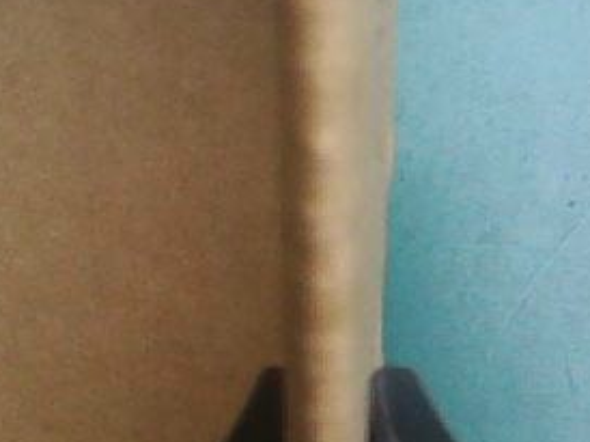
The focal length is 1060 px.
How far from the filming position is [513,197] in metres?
0.34

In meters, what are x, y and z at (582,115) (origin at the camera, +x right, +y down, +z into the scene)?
(0.092, -0.034, 0.337)

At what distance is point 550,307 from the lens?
1.080 feet

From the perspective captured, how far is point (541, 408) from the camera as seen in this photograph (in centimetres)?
32.5

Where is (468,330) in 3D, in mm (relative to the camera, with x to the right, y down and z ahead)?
(54, 34, 331)

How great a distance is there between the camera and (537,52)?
0.34 metres

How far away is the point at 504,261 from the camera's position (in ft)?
1.09

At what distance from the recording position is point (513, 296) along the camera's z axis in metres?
0.33

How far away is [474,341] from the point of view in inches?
13.01

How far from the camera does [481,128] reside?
341 mm

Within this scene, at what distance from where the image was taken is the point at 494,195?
33.7 centimetres

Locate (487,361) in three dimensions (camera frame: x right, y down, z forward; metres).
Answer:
(0.059, 0.043, 0.329)
